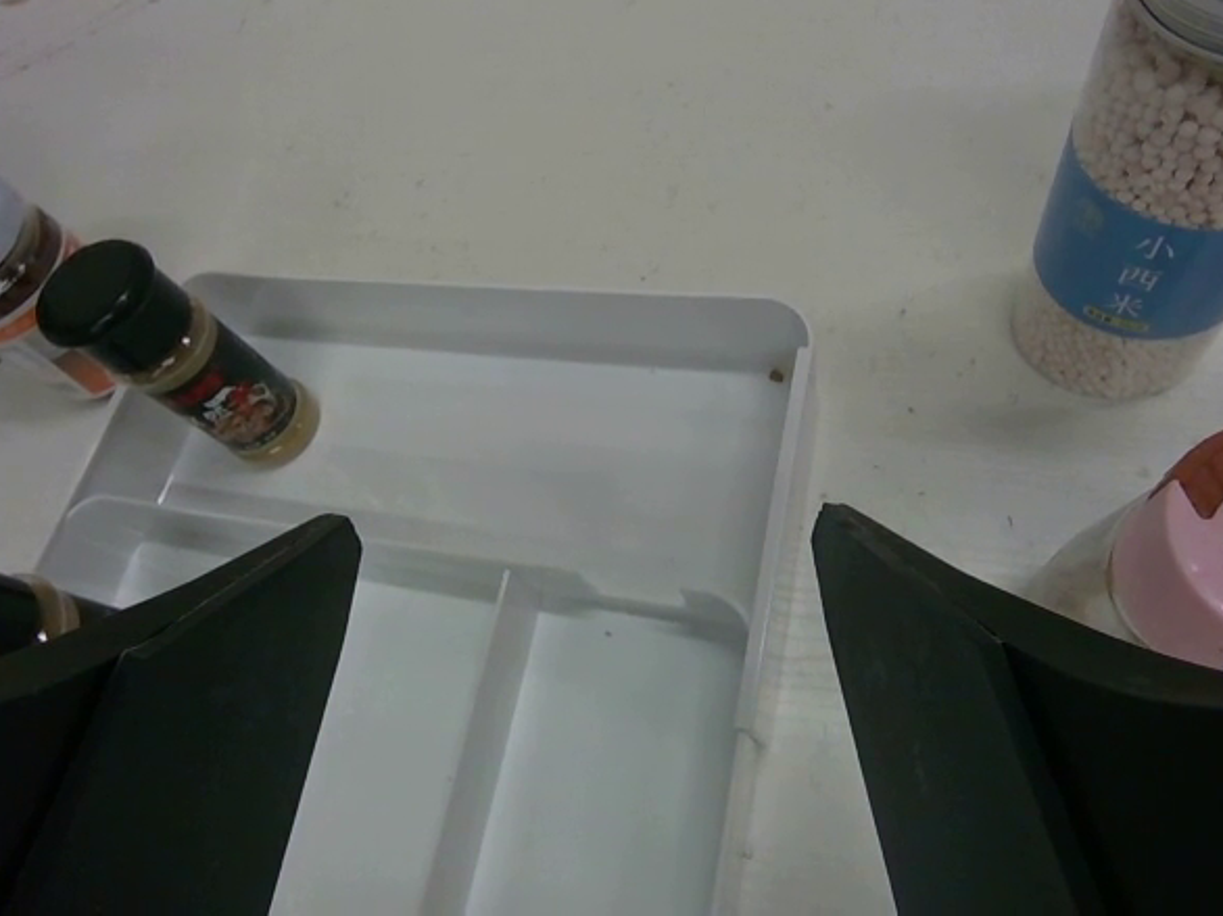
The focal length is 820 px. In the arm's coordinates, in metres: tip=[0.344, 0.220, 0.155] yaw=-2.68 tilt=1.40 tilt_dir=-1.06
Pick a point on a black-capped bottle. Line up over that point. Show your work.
Black-capped bottle: pixel (109, 305)
Spot straight below the gripper: (705, 683)
Offset right in the image ≈ -0.160 m
Offset up in the image ≈ 0.100 m
Image right, in the arm's axes = (cos(yaw), sin(yaw)) = (cos(-2.68), sin(-2.68)) = (-0.895, -0.445)
Image up, in the arm's axes = (-sin(yaw), cos(yaw)) = (0.445, -0.895)
Move = offset right × image right + offset up × image up = -0.160 × (-0.895, -0.445) + 0.100 × (0.445, -0.895) = (0.188, -0.018) m
Target = tip + move = (0.344, 0.220) + (0.188, -0.018) = (0.532, 0.202) m
Length of the move = √(0.188² + (-0.018)²) = 0.189 m
Lined up before moving (within 0.02 m)? 0.189 ≥ 0.02, so no
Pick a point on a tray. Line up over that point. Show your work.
Tray: pixel (568, 472)
Spot straight below the gripper: (705, 683)
Offset right in the image ≈ -0.046 m
Offset up in the image ≈ 0.079 m
Image right, in the arm's axes = (cos(yaw), sin(yaw)) = (cos(-2.68), sin(-2.68)) = (-0.895, -0.445)
Image up, in the arm's axes = (-sin(yaw), cos(yaw)) = (0.445, -0.895)
Move = offset right × image right + offset up × image up = -0.046 × (-0.895, -0.445) + 0.079 × (0.445, -0.895) = (0.076, -0.050) m
Target = tip + move = (0.344, 0.220) + (0.076, -0.050) = (0.420, 0.170) m
Length of the move = √(0.076² + (-0.050)²) = 0.091 m
Lined up before moving (within 0.02 m)? 0.091 ≥ 0.02, so no
